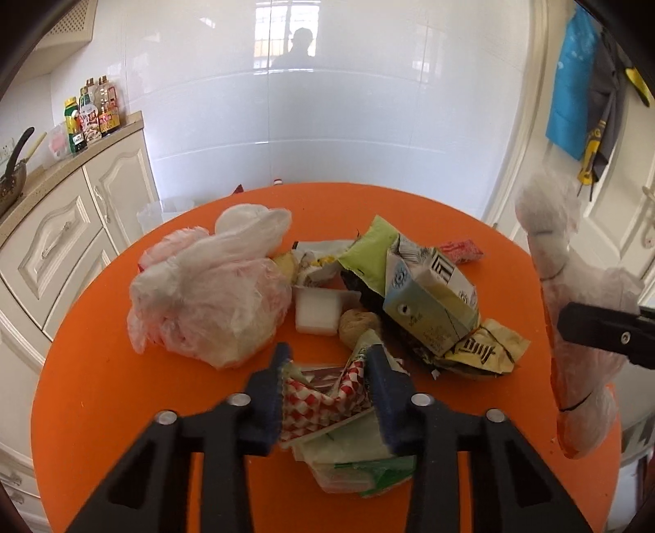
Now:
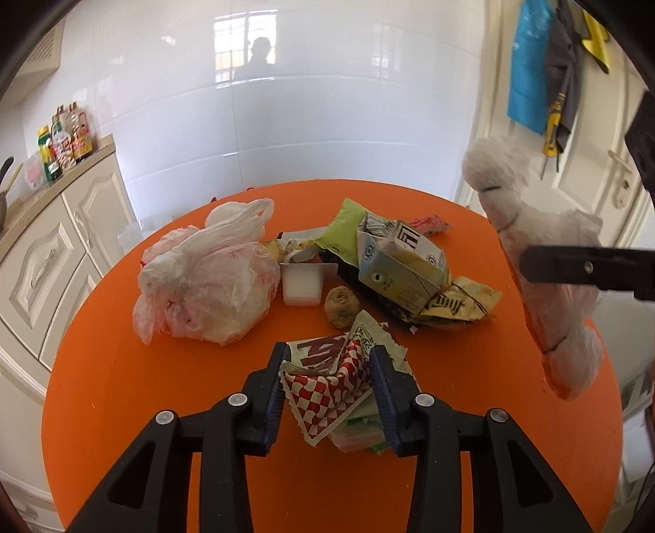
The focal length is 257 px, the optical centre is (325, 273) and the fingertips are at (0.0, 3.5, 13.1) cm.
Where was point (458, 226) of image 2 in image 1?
[492, 257]
